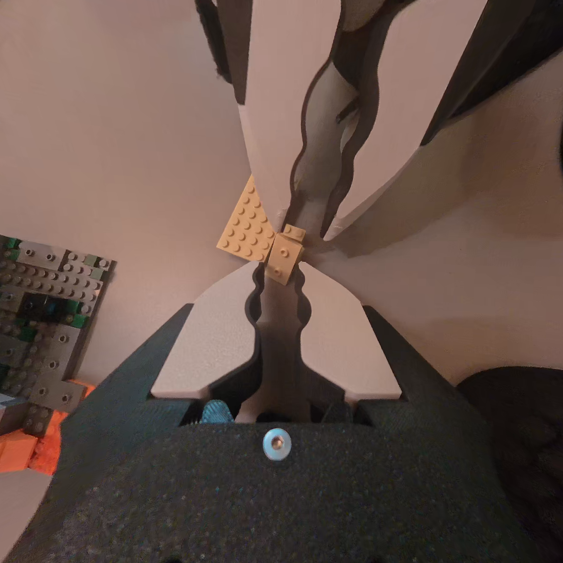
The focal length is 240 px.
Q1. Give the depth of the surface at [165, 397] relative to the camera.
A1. The depth is 6.2 cm.

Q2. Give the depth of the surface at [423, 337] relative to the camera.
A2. The depth is 14.2 cm.

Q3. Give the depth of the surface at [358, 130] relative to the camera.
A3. The depth is 9.9 cm.

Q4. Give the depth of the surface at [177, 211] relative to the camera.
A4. The depth is 17.2 cm.

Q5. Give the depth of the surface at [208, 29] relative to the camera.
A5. The depth is 8.4 cm.

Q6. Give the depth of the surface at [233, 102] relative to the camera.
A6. The depth is 18.7 cm.

